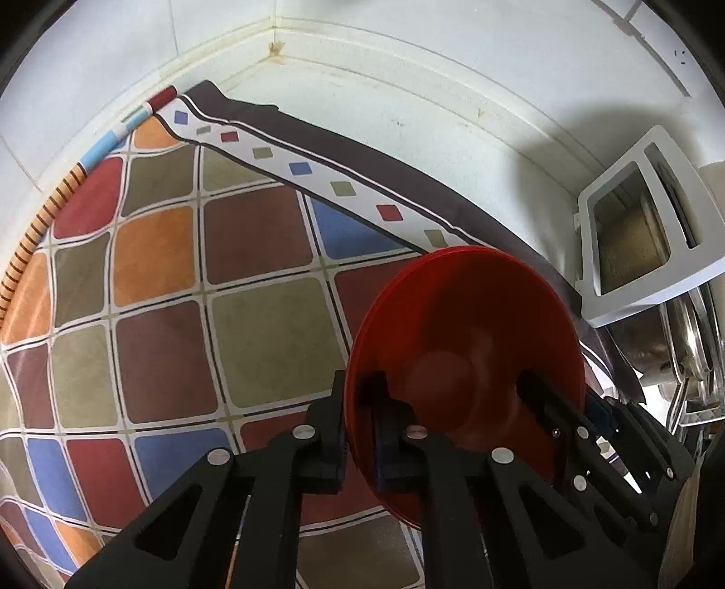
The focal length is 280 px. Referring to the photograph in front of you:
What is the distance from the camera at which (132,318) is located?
128mm

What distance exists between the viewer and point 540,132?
0.21m

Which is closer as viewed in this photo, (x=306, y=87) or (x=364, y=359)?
(x=364, y=359)

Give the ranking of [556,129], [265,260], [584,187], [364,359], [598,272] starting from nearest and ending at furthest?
[364,359] → [265,260] → [598,272] → [556,129] → [584,187]

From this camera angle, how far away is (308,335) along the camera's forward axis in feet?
0.48

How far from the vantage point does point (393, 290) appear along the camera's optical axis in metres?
0.10

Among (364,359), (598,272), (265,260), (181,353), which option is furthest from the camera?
(598,272)

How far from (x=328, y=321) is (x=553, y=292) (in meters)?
0.12

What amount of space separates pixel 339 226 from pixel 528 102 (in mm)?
257

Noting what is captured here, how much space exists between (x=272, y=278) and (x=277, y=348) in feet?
0.13

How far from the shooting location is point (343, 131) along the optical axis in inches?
7.89

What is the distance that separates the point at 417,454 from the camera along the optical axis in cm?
7.0

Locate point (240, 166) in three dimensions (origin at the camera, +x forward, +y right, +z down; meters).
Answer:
(0.172, -0.087, -0.103)

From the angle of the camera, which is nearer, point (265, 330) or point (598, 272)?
point (265, 330)

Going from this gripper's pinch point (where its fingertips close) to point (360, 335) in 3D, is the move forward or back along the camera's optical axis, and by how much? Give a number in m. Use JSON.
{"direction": "back", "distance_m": 0.043}

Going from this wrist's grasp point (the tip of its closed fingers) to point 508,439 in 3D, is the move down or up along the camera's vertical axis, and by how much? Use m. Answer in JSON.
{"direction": "down", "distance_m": 0.036}

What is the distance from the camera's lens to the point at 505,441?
12.3cm

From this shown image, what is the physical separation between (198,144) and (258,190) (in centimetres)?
8.3

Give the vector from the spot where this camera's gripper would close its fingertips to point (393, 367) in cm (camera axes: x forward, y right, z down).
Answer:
(-0.2, 1.6, -0.7)

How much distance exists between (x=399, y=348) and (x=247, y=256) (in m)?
0.10

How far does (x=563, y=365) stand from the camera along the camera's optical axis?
11.0 cm

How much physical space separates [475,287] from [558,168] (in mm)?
257

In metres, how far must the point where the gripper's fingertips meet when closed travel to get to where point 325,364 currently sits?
0.02

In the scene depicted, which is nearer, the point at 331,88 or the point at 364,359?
the point at 364,359

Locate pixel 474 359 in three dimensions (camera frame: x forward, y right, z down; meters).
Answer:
(0.139, 0.062, 0.028)

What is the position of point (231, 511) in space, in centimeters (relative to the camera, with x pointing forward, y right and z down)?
(5.4, -3.4, 5.4)

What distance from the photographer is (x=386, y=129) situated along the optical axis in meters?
0.21
